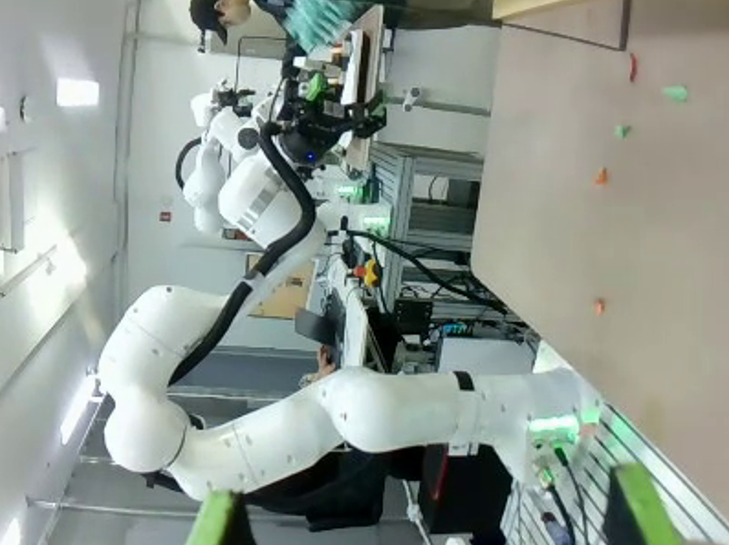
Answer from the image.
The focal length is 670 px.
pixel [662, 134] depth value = 23.7 inches
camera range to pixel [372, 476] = 107.3 inches
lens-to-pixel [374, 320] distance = 100.4 inches
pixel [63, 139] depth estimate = 157.0 inches
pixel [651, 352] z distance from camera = 23.6 inches
